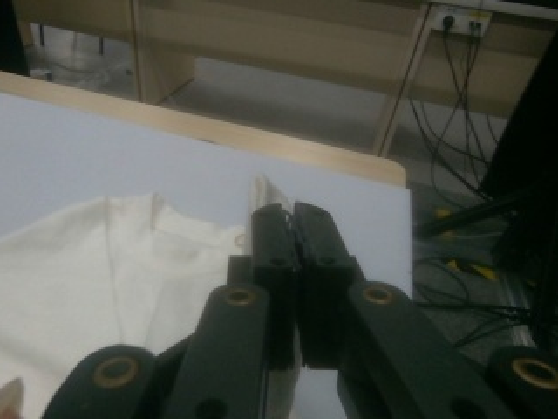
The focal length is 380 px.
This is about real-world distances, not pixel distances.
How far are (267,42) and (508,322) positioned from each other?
1.345 metres

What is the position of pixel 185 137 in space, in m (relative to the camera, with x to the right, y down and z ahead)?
(-0.112, -0.086, 0.445)

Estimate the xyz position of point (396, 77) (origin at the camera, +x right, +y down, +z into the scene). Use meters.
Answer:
(0.471, -0.530, 1.556)

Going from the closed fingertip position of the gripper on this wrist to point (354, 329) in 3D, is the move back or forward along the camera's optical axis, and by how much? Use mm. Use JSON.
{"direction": "back", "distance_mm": 44}

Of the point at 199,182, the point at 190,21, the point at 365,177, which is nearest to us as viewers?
the point at 199,182

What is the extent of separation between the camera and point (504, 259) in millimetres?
1341

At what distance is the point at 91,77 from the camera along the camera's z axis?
7.013ft

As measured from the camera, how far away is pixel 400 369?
0.054 meters

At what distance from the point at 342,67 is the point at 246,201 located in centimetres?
139.1

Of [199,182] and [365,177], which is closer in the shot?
[199,182]

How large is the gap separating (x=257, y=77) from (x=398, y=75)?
1178 mm

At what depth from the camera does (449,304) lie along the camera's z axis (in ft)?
3.895

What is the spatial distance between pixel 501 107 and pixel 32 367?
1646 mm

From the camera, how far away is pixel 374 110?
229.9cm

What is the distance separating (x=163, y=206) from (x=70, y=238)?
0.079 metres

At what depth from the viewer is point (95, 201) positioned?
0.302 meters

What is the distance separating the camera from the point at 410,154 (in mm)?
1885

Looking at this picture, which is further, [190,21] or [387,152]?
[387,152]

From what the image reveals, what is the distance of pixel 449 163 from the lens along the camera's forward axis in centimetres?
187.5

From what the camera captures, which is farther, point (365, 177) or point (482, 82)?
point (482, 82)

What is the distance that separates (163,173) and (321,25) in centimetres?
135.2

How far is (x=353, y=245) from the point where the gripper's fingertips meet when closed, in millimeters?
233

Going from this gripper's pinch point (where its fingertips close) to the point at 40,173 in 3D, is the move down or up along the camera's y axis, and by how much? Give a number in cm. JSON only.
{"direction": "up", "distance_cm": 4.4}

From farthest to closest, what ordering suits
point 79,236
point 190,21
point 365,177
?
1. point 190,21
2. point 365,177
3. point 79,236

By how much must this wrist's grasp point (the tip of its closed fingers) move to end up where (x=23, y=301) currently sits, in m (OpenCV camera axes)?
(-0.172, 0.053, 0.127)

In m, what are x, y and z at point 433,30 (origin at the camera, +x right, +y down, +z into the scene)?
(0.556, -0.648, 1.405)

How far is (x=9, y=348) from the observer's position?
21.7 cm
